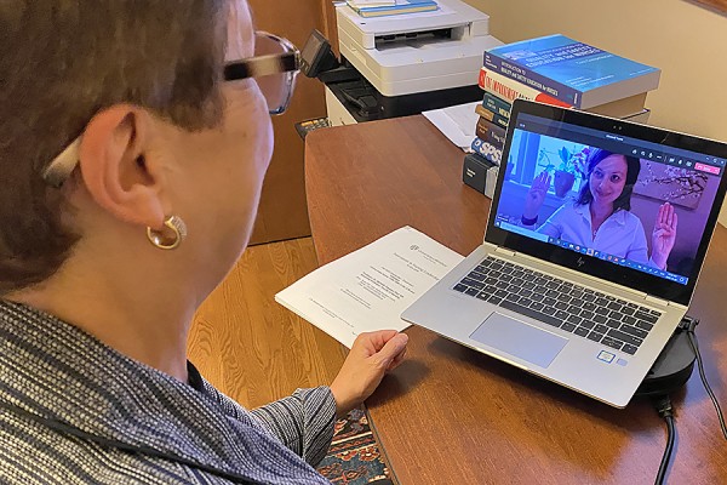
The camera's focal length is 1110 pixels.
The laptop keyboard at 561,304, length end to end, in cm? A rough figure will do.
My estimate is 24 centimeters.
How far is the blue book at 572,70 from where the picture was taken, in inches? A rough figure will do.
63 inches or so.
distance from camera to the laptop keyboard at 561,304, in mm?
The depth is 1404 millimeters.
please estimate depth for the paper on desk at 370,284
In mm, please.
Maybe 1531 millimeters.
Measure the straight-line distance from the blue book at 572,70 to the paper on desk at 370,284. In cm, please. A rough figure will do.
I get 43 centimeters.
